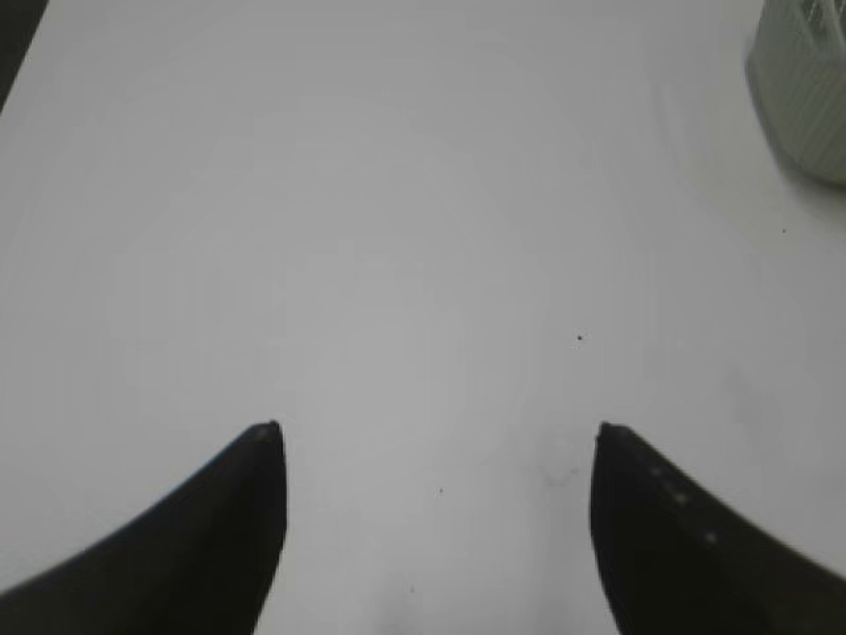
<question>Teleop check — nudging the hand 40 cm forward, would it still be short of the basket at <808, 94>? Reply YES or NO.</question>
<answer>NO.</answer>
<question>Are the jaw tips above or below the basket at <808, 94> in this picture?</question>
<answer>Below.</answer>
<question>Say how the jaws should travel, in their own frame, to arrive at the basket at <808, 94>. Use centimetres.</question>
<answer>21.0 cm to the right; 5.1 cm up; 28.5 cm forward.</answer>
